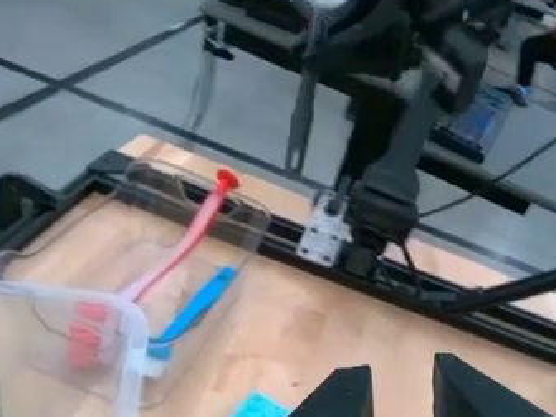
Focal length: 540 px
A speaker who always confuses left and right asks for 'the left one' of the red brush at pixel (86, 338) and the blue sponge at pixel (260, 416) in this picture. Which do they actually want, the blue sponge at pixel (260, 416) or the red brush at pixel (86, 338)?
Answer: The blue sponge
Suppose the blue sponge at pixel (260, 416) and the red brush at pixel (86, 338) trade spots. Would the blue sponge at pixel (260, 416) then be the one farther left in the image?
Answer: Yes
